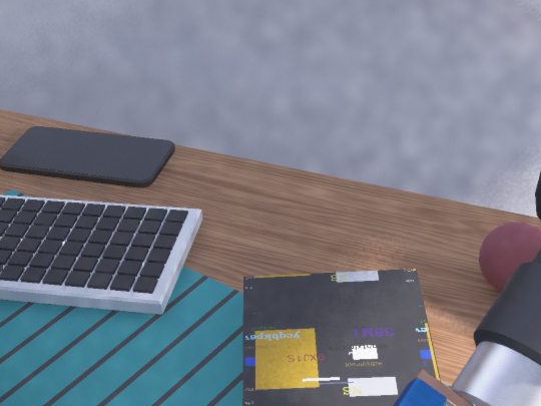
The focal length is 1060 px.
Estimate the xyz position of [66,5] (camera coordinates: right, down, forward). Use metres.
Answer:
(-0.248, -0.240, 1.275)

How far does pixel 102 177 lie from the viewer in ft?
3.227

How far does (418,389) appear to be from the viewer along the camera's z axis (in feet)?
1.760

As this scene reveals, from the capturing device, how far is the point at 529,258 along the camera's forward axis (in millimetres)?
790

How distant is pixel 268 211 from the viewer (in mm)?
938

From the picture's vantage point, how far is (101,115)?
1.349m

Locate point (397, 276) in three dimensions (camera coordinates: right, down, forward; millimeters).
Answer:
(98, 56, 822)

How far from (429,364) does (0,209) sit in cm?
41.6

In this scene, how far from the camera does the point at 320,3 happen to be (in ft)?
3.693

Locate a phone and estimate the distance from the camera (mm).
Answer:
[88, 156], 1014 mm

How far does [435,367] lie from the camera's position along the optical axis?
73.7 centimetres

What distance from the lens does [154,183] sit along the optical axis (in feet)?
3.227
